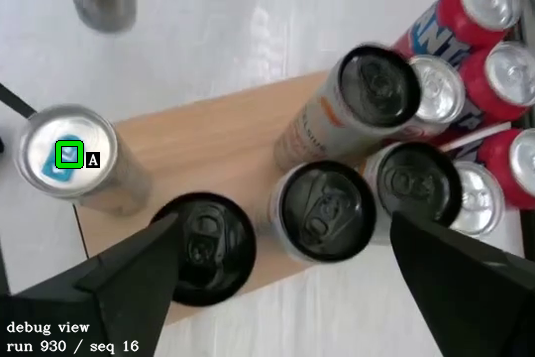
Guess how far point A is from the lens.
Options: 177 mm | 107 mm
177 mm
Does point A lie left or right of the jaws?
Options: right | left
left
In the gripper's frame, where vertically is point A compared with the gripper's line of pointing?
up: 6 mm
